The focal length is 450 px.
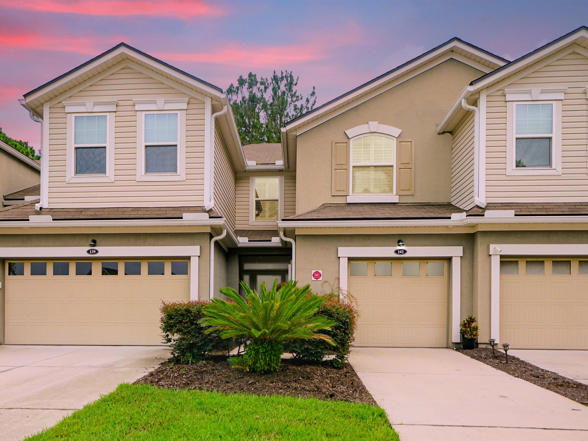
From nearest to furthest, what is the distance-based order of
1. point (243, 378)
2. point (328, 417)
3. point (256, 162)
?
point (328, 417) → point (243, 378) → point (256, 162)

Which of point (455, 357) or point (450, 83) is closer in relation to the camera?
point (455, 357)

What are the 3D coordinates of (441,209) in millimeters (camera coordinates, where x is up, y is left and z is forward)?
(266, -3489, 10704)

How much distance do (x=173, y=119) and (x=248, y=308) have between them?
5.91 meters

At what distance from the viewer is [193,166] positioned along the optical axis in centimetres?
1030

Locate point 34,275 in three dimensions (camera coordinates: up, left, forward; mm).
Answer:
(-1226, 5842, 10121)

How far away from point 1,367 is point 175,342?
294 cm

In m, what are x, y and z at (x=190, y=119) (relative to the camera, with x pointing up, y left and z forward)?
(2.32, 2.38, 10.38)

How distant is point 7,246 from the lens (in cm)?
992

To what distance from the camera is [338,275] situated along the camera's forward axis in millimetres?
10005

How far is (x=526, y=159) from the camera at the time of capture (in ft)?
32.7

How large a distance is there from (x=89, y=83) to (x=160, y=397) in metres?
8.10

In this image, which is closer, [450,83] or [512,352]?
[512,352]

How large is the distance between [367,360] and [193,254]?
165 inches

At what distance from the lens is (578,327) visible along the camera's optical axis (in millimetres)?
9427

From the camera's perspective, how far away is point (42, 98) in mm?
10417

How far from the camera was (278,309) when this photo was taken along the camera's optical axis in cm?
619

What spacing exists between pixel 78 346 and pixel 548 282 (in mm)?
10154

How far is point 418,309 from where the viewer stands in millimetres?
9998

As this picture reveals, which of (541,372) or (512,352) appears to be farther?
(512,352)

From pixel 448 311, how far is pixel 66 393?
24.7ft

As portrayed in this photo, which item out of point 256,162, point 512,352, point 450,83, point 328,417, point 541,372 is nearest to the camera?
point 328,417

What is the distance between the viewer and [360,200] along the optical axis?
37.1ft
